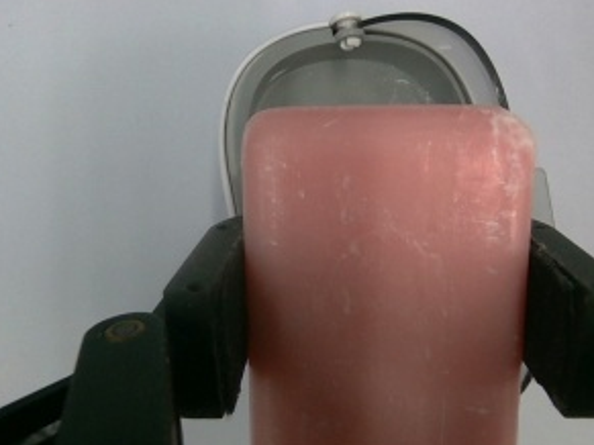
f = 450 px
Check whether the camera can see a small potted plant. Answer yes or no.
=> no
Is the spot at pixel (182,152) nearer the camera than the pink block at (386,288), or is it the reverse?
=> the pink block at (386,288)
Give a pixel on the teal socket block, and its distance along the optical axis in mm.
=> not in view
